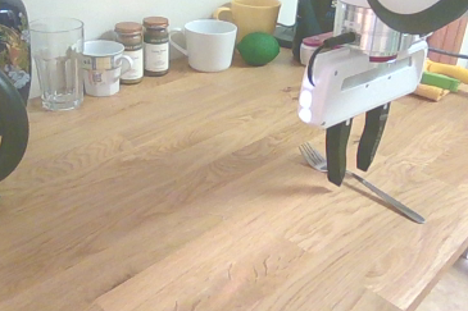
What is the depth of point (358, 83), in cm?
55.0
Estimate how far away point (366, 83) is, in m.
0.560
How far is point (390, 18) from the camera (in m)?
0.424
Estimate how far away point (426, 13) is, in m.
0.395
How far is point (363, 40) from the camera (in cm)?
53.1
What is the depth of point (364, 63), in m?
0.545
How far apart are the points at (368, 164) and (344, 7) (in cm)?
22.4
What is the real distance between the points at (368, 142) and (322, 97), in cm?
16.2
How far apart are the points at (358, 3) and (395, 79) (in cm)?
12.8
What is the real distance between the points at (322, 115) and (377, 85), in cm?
9.6
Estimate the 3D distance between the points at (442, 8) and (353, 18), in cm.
14.7
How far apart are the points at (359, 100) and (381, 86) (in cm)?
4.1
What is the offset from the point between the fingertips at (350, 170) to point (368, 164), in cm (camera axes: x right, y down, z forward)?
2.7, -0.7, 1.2
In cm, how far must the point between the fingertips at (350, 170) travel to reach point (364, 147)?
3.7
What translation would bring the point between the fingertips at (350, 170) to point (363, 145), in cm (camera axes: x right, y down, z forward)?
2.0, -3.2, 1.1
